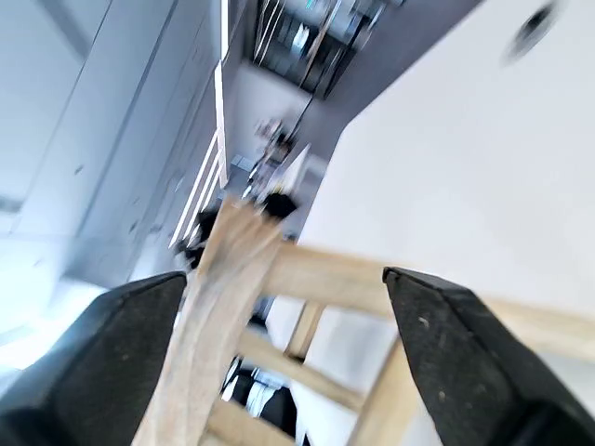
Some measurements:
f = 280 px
What's the camera depth reading for the surface at (421, 316) in centimetres? Round it. 8
Camera-to-surface at (521, 356) range in centimetres? Round it. 5
The surface at (172, 324) vs the surface at (433, 325): how much deeper into the scene is the first in centimetres? Round it. 2
